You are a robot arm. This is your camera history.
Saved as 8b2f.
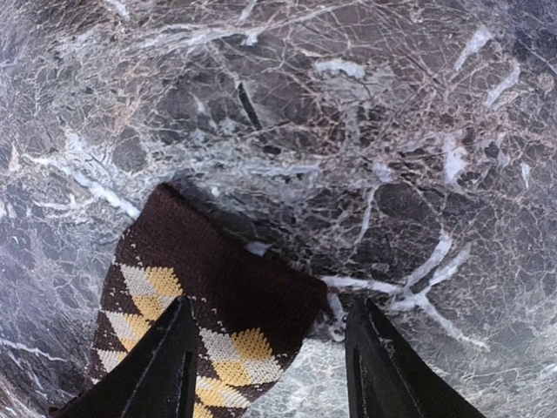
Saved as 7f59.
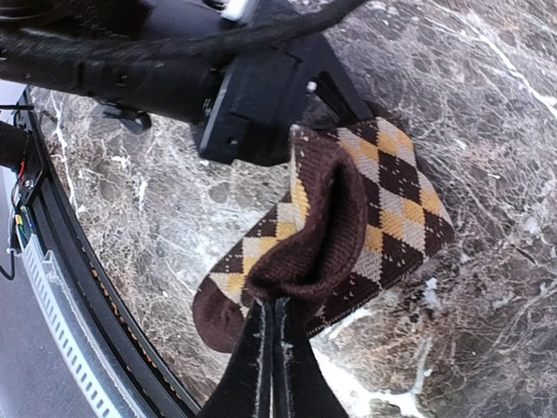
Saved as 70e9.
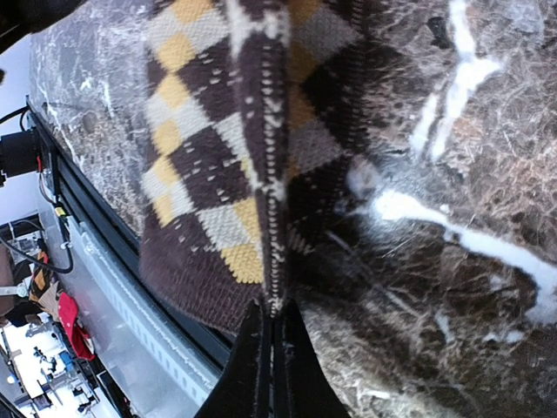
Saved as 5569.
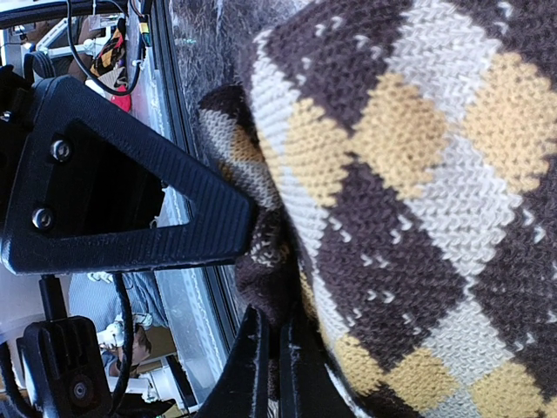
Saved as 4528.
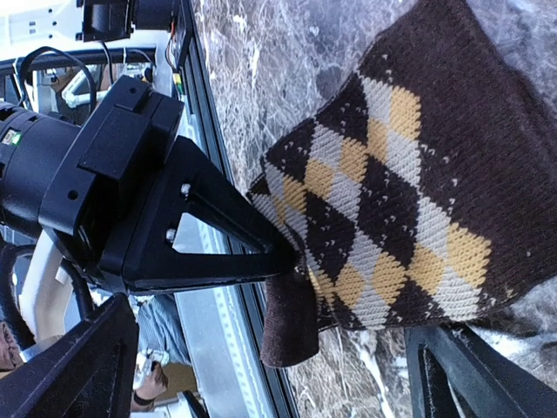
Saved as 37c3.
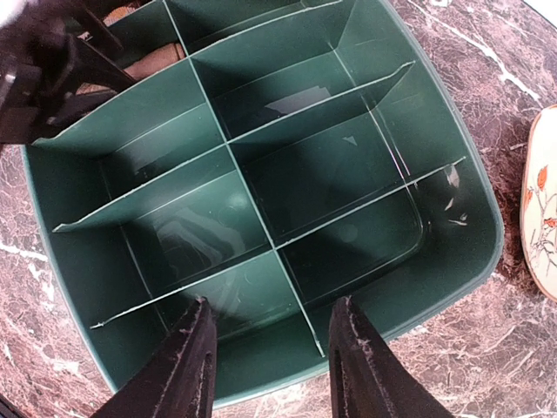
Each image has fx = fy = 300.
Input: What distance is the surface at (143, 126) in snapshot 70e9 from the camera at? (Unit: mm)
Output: It's 165 millimetres away.
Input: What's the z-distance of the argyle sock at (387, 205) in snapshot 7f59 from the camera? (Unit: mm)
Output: About 130 millimetres from the camera.
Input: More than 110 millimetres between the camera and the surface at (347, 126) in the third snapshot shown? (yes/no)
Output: No
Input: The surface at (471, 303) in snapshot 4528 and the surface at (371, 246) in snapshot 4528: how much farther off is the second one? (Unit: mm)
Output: by 37 millimetres
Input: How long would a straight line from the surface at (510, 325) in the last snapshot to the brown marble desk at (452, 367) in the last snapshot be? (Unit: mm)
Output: 74 millimetres or so.
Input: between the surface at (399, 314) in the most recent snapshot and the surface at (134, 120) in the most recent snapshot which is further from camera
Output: I think the surface at (134, 120) in the most recent snapshot.
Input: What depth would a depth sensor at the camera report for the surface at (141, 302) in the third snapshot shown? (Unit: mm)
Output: It's 236 millimetres away.
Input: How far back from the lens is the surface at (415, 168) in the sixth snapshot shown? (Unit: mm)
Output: Looks like 187 millimetres.
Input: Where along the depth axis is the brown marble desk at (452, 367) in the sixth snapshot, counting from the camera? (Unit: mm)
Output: About 202 millimetres from the camera.
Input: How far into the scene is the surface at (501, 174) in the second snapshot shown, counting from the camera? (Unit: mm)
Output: 162 millimetres.
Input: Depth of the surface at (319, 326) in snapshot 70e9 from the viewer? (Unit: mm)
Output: I'd estimate 108 millimetres.
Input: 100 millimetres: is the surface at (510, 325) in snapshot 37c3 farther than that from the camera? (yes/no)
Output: Yes
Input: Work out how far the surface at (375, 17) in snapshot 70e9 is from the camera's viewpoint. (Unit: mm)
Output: About 73 millimetres from the camera.
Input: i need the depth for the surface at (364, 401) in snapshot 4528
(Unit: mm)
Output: Approximately 119 millimetres.
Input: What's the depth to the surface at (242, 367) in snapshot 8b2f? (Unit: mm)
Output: It's about 99 millimetres away.
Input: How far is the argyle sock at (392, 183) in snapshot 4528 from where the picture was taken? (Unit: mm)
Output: Its depth is about 96 millimetres.
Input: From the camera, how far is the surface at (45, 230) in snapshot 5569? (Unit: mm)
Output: Somewhere near 82 millimetres.
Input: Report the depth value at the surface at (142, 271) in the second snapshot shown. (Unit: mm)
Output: 245 millimetres, roughly.
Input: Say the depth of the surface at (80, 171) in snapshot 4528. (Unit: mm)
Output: That's 89 millimetres.
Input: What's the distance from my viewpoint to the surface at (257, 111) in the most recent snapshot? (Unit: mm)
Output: I'd estimate 211 millimetres.
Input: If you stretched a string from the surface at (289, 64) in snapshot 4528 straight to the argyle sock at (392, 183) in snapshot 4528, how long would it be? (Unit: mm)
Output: Best guess: 100 millimetres.
